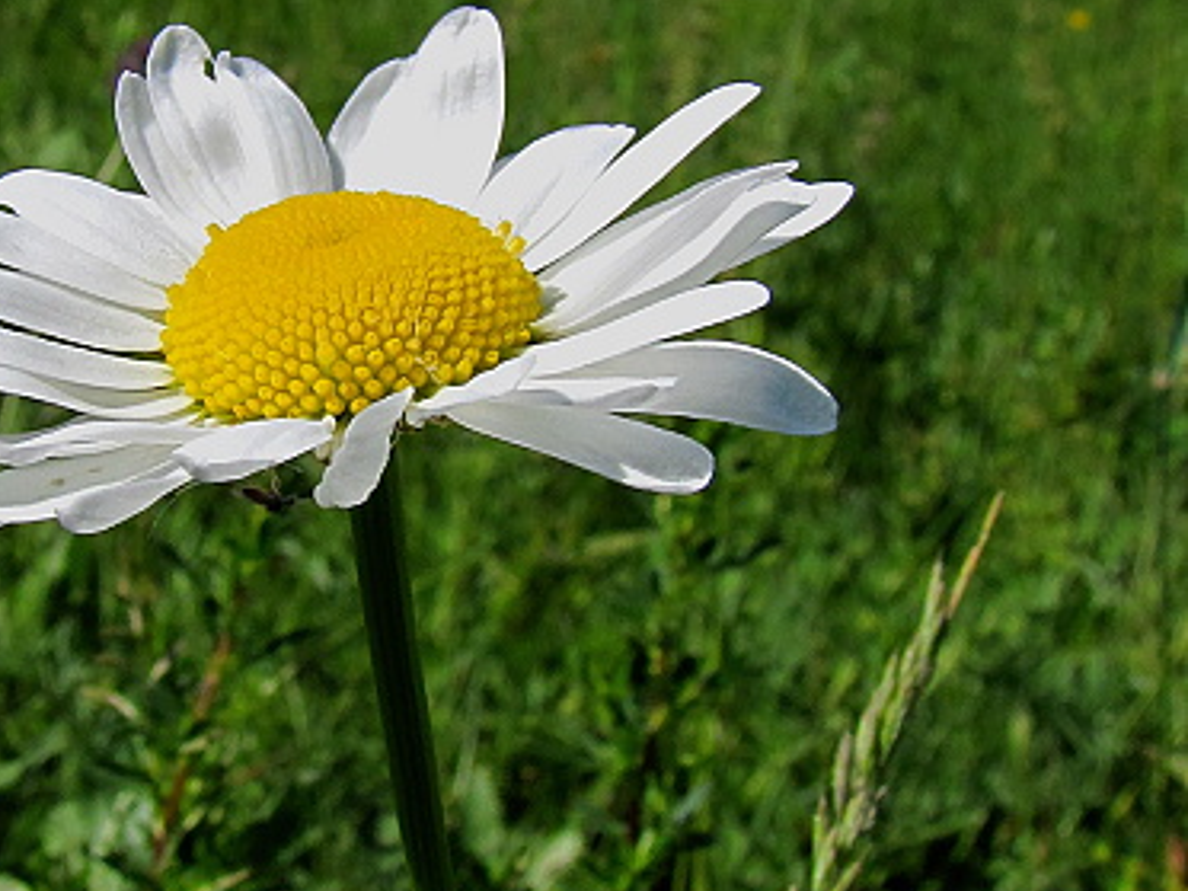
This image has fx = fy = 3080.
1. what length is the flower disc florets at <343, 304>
0.02 metres
